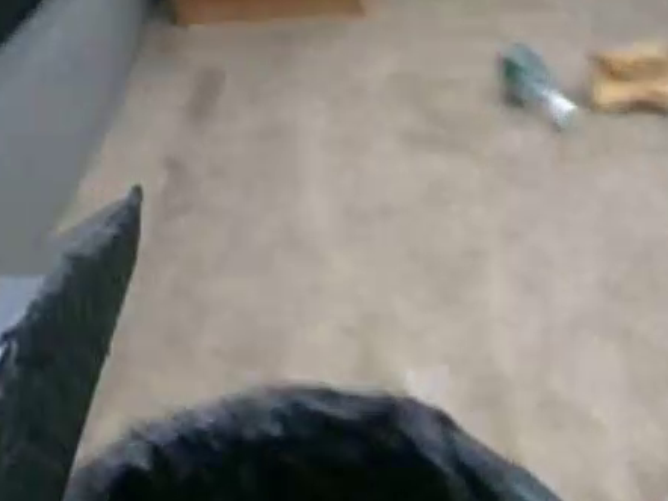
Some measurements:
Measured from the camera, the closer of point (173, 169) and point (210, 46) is point (173, 169).
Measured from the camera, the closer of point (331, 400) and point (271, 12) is point (331, 400).
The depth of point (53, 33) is 1.048 metres.
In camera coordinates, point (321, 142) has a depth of 1.165 metres.
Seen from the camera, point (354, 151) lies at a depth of 1.135 metres.
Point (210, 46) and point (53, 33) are 0.452 metres apart.
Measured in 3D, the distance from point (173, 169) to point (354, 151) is 0.275 metres.
